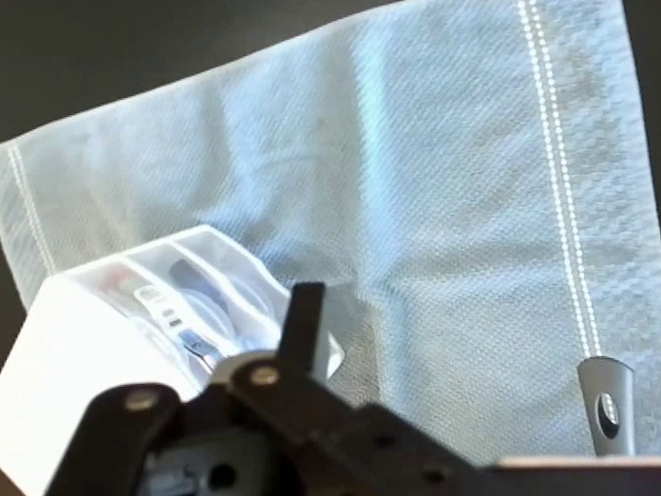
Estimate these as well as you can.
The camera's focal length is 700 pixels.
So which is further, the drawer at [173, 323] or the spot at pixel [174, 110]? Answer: The spot at pixel [174, 110] is further away.
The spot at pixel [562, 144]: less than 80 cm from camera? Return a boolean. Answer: true
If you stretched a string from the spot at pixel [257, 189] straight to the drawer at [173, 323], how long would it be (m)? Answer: Approximately 0.14 m.
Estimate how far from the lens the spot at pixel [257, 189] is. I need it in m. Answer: 0.59 m or so.
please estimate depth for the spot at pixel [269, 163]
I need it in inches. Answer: Maybe 23 in.
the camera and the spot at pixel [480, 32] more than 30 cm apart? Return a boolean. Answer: true
